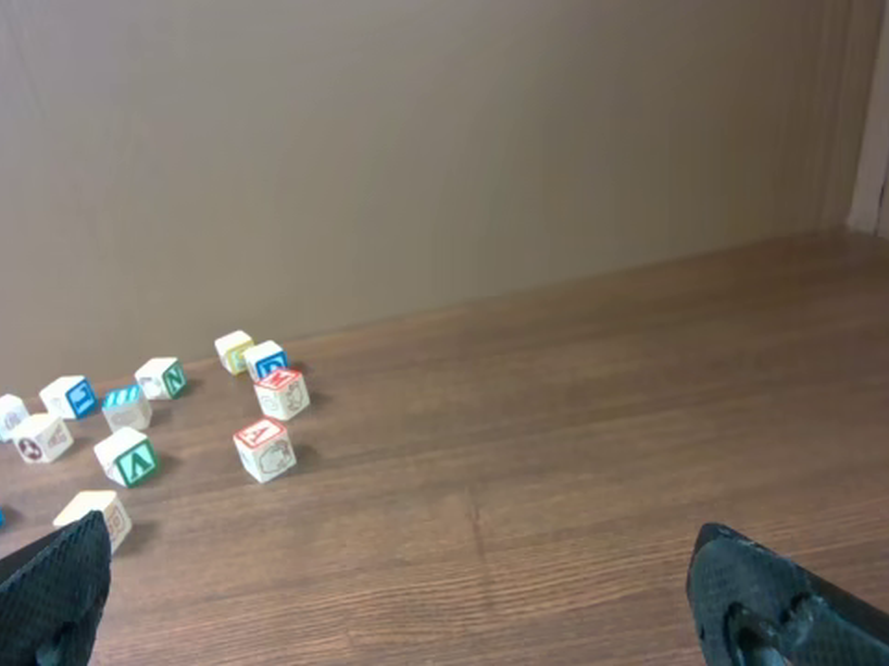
### Along the direction of approach, how far does the animal-marked cube located at column 263, row 441 lie ahead of the tips?
A) 54.8 cm B) 27.9 cm
B)

### Say whether the arm needs to shift left or right to align with the animal-marked cube located at column 263, row 441.
A) left B) right
A)

